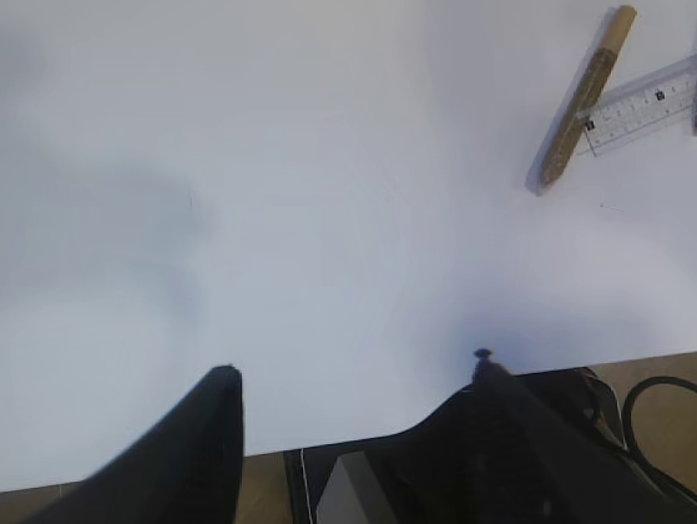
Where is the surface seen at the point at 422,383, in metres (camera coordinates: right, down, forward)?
(0.044, 0.073, 0.370)

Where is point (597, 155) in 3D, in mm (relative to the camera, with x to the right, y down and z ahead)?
(157, -67, 388)

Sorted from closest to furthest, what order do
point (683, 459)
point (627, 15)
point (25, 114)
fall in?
point (25, 114) < point (627, 15) < point (683, 459)

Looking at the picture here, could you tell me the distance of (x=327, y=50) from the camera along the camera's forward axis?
14.45 inches

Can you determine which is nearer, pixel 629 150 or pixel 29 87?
pixel 29 87

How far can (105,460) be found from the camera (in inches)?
13.65

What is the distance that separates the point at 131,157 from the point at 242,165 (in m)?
0.063

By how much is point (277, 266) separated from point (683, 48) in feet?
0.970

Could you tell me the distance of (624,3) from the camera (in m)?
0.393

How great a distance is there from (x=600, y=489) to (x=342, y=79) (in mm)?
324

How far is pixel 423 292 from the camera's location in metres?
0.371

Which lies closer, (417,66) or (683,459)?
(417,66)

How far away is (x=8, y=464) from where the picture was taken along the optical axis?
340 mm

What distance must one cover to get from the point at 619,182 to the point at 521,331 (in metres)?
0.113

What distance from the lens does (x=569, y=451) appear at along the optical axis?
0.284 feet

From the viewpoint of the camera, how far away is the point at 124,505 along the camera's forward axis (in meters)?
0.073

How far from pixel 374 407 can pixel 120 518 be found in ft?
0.994

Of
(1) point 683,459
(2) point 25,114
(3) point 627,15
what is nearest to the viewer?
(2) point 25,114

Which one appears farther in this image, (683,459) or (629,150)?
(683,459)

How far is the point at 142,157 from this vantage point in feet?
1.154

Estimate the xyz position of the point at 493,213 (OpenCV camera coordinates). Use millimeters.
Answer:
(89, -30, 378)

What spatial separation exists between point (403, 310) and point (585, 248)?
4.78 inches

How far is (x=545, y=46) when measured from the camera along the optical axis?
15.17 inches
